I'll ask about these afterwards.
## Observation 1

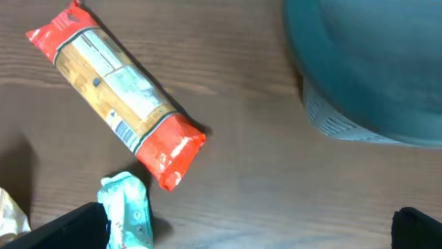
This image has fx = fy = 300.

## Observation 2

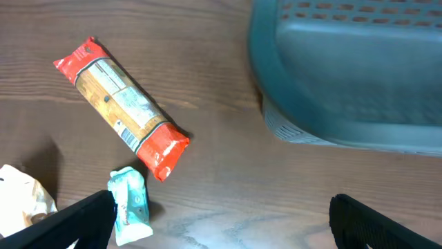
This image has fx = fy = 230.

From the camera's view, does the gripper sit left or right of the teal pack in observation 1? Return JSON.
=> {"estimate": "right"}
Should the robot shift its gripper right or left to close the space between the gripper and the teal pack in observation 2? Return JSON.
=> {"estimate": "left"}
